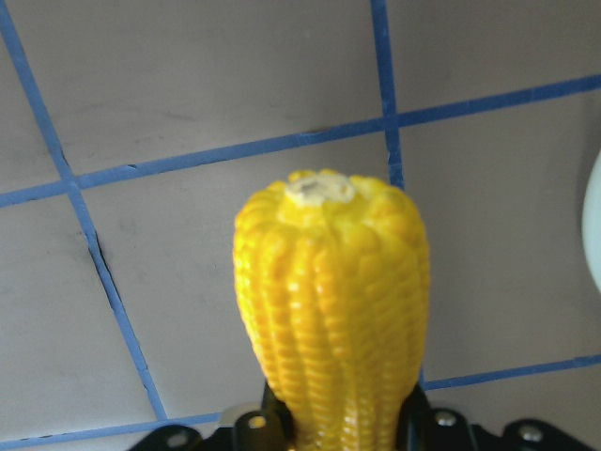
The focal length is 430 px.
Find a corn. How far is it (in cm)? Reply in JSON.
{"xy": [332, 263], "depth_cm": 10.4}
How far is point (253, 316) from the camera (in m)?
0.117
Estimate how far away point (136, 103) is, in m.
0.287
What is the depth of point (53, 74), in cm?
28.0
